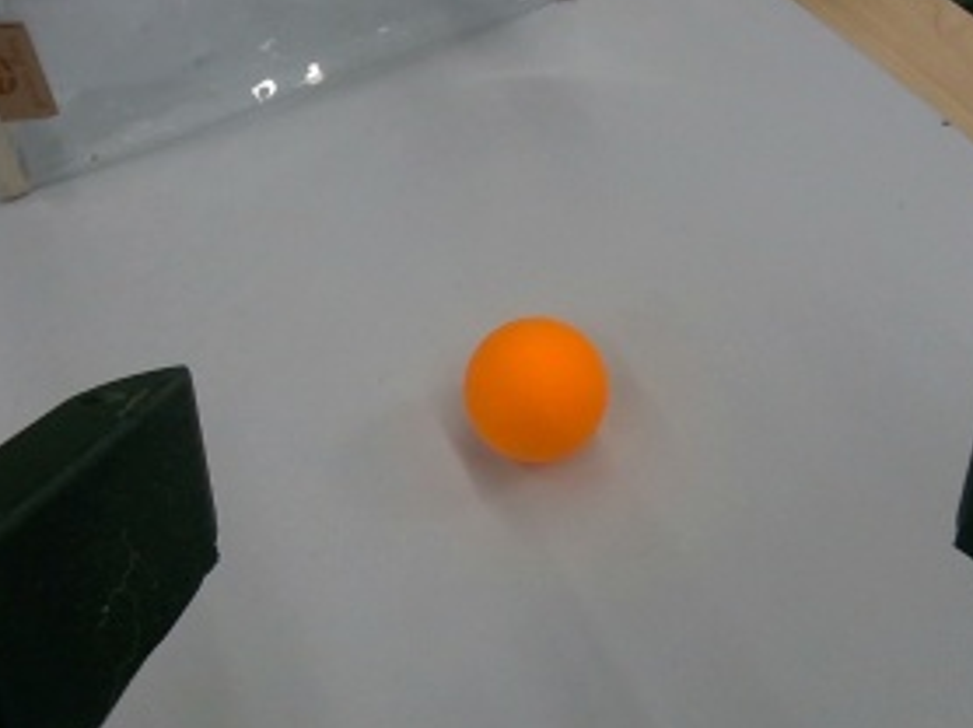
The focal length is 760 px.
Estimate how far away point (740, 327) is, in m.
0.251
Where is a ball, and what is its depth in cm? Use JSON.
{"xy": [540, 390], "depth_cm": 19.6}
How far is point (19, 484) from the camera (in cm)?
6.2
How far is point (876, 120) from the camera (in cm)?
30.4
